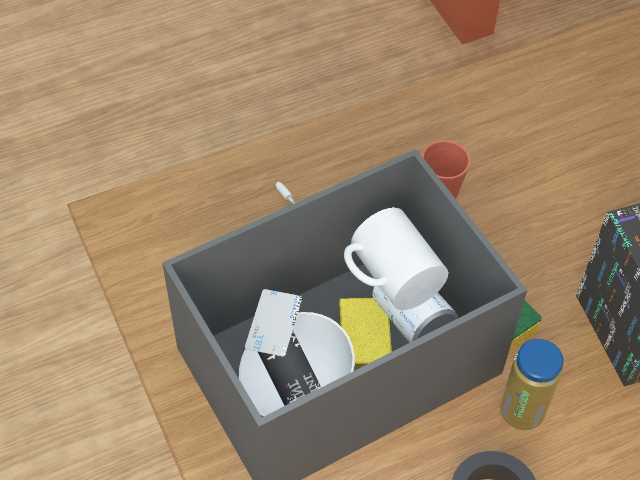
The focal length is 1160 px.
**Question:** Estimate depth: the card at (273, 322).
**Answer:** Approximately 1.5 m

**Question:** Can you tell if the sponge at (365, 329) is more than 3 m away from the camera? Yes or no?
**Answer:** No

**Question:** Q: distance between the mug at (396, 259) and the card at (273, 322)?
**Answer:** Approximately 0.2 m

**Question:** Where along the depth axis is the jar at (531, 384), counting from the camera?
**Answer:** Approximately 1.5 m

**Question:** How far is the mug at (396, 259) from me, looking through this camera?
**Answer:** Approximately 1.5 m

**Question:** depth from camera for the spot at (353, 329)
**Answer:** Approximately 1.6 m

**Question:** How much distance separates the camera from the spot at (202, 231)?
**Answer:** Approximately 1.8 m

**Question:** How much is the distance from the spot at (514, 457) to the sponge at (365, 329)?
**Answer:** Approximately 0.3 m

